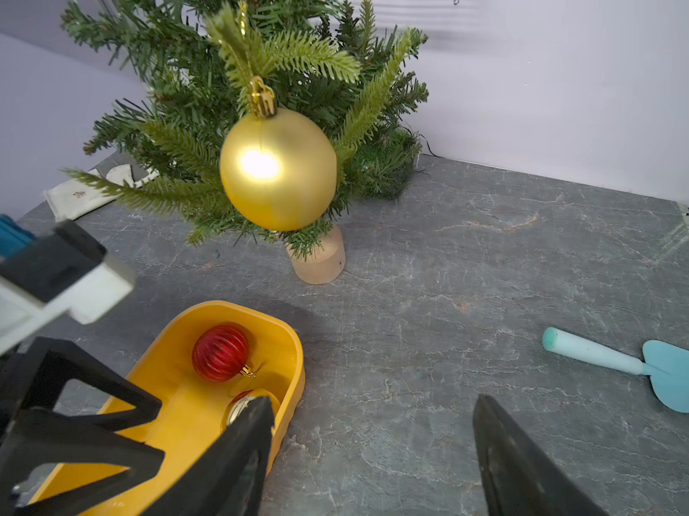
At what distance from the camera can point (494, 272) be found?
0.40m

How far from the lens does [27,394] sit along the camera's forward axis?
17.2cm

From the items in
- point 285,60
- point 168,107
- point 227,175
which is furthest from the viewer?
point 168,107

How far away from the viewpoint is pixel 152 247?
0.50m

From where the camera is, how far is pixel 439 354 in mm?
344

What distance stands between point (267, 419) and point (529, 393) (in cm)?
32.7

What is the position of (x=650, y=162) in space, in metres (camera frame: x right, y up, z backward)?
(0.494, 0.143, -0.419)

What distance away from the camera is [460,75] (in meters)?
0.47

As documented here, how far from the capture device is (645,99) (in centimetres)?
37.1

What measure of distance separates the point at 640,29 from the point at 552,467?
1.737 ft

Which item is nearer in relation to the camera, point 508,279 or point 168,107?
point 168,107

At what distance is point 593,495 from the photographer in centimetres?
25.2

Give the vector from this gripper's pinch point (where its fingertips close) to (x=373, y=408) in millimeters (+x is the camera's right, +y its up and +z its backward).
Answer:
(24, -105, -223)

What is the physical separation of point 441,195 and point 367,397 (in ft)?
1.13

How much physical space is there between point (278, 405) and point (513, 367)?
0.876ft

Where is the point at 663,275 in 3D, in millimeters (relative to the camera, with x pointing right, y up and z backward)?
(450, -24, -367)

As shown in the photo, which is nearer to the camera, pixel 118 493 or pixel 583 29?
pixel 118 493

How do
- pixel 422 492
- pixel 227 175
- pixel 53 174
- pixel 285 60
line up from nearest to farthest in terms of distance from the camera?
pixel 227 175 → pixel 285 60 → pixel 422 492 → pixel 53 174

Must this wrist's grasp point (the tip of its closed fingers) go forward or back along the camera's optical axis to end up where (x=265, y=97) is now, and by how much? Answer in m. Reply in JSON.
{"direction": "forward", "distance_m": 0.031}

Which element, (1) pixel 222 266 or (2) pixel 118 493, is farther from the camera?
(1) pixel 222 266

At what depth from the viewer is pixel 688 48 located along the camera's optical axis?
1.050ft

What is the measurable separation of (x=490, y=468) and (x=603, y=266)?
17.85 inches

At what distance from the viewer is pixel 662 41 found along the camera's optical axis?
32.7 cm

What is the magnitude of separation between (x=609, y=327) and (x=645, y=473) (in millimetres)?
144

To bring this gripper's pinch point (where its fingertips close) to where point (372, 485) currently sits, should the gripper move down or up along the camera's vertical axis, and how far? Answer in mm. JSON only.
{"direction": "down", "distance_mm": 154}

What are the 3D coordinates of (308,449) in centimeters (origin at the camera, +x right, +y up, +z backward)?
(-3.5, -18.2, -30.5)

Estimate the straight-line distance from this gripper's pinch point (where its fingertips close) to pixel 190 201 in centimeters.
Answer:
17.9
